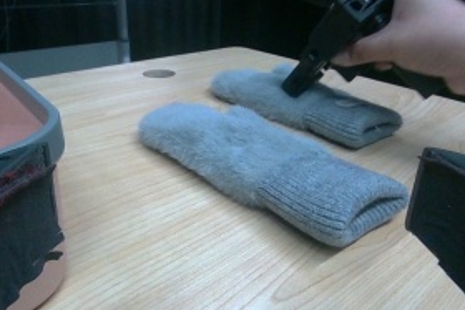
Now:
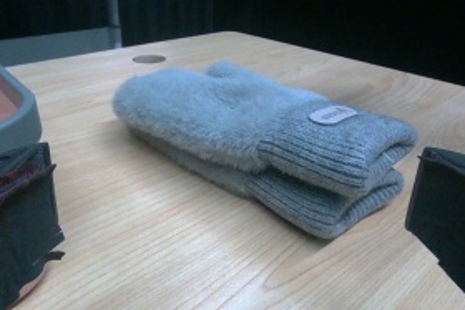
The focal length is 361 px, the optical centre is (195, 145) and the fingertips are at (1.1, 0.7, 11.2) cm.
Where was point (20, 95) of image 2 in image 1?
[45, 111]
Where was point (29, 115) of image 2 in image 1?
[53, 131]
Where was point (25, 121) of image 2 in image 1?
[50, 137]
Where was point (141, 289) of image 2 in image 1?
[155, 298]
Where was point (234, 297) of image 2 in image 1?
[245, 308]
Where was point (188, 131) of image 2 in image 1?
[200, 159]
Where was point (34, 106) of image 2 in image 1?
[58, 123]
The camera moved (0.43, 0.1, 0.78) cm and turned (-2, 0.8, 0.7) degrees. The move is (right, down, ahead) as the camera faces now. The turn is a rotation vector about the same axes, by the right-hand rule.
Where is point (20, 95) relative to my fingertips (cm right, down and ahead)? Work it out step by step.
Same point in image 1: (45, 111)
Lens distortion: small
Without the rotation = (45, 111) rotated by (2, -0.8, -0.7) degrees = (38, 100)
Disparity in x = 38 − 20 = 18 px
Pixels from centre = 38 − 195 = -157 px
Depth = (focal length × move right − pixels from centre × move ahead) / disparity = (361 × 0.43 − (-157) × 0.78) / 18 = (155.23 − (-122.46)) / 18 = 277.69 / 18 = 15.4 cm
Right of the camera = (x − centre x) × depth / focal length = (20 − 195) × 15.4 / 361 = -7.5 cm
Down from the camera = (y − centre y) × depth / focal length = (95 − 145) × 15.4 / 361 = -2.1 cm
Offset = (right, down, depth) − fingertips = (-7.5, -2.1, 15.4) − (1.1, 0.7, 11.2) = (-8.6, -2.8, 4.2) cm
Between the fingers? no
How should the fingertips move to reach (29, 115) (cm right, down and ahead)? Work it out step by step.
Same point in image 1: (53, 131)
Lens distortion: small
Without the rotation = (53, 131) rotated by (2, -0.8, -0.7) degrees = (47, 120)
Disparity in x = 47 − 29 = 18 px
Pixels from centre = 47 − 195 = -148 px
Depth = (focal length × move right − pixels from centre × move ahead) / disparity = (361 × 0.43 − (-148) × 0.78) / 18 = (155.23 − (-115.44)) / 18 = 270.67 / 18 = 15.0 cm
Right of the camera = (x − centre x) × depth / focal length = (29 − 195) × 15.0 / 361 = -6.9 cm
Down from the camera = (y − centre y) × depth / focal length = (115 − 145) × 15.0 / 361 = -1.2 cm
Offset = (right, down, depth) − fingertips = (-6.9, -1.2, 15.0) − (1.1, 0.7, 11.2) = (-8.0, -1.9, 3.8) cm
Between the fingers? no
